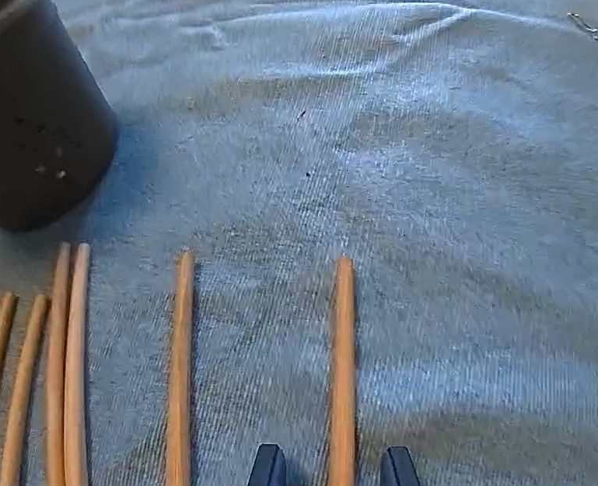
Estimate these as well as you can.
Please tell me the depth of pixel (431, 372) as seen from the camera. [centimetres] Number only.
12.9
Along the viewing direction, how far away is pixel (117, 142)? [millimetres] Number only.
202
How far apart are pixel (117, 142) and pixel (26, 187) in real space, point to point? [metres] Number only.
0.049
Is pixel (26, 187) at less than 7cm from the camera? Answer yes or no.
no
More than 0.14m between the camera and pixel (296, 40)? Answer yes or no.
yes
